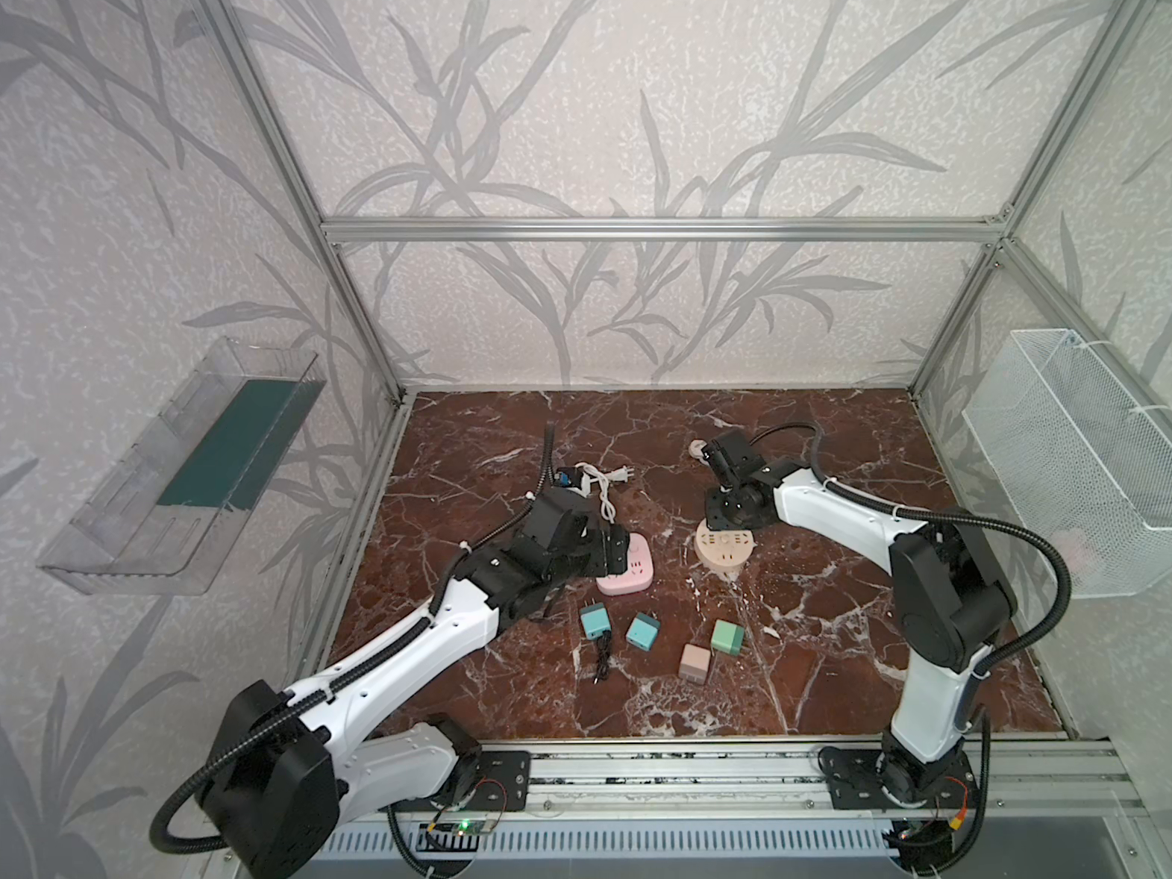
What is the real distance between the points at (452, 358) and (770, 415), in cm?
71.3
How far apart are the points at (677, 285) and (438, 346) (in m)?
0.532
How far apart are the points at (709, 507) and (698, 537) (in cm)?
12.4
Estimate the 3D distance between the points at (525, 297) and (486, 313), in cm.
9.4
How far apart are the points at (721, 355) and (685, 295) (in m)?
0.185
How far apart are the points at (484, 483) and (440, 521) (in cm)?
11.0
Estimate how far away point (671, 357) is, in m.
1.228
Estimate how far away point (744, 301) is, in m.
1.118
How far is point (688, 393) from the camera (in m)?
1.239
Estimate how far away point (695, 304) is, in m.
1.120
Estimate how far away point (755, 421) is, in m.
1.187
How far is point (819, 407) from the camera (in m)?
1.222
